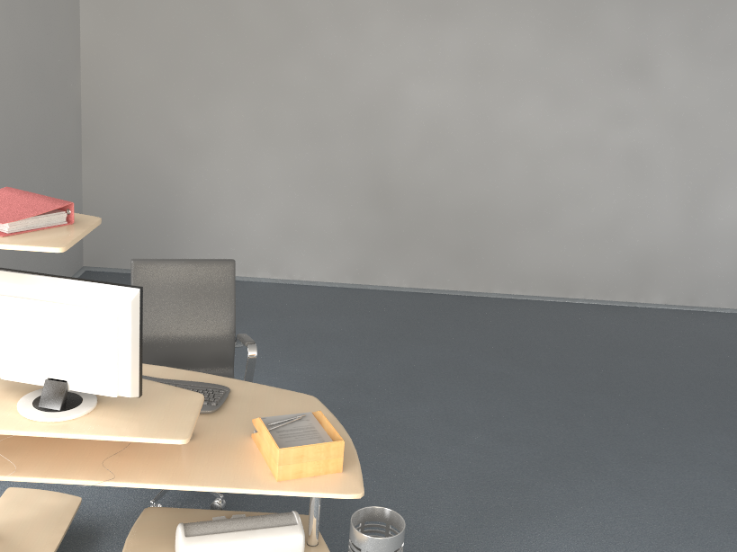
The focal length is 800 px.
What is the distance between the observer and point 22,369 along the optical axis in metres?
2.59

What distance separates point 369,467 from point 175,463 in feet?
5.52

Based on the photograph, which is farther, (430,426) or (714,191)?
(714,191)

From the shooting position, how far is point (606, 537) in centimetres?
371

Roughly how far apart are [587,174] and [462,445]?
336 cm

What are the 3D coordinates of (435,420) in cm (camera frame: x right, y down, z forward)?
(40, 85, 472)

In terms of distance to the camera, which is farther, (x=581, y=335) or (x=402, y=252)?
(x=402, y=252)

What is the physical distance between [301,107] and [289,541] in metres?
4.51

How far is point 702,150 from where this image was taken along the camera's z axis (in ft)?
22.6

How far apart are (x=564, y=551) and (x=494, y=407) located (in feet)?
4.71

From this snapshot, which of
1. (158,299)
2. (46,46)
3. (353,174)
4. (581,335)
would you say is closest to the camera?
(158,299)

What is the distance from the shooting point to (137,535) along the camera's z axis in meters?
2.97

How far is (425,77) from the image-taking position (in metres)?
6.63

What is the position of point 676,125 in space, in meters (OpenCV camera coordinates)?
(2.63, -1.29, 6.83)

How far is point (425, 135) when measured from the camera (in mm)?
6765

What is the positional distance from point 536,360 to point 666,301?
2.15 meters

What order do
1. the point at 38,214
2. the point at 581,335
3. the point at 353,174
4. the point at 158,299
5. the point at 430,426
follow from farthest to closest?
the point at 353,174
the point at 581,335
the point at 430,426
the point at 158,299
the point at 38,214

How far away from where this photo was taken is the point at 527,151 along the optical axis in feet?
22.5

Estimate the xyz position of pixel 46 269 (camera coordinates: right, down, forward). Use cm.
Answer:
(-245, -5, 602)

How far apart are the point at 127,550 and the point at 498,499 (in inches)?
72.7

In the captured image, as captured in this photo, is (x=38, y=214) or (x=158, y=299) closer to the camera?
(x=38, y=214)

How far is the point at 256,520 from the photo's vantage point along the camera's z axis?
9.36 ft

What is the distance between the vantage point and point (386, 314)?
6.48 metres
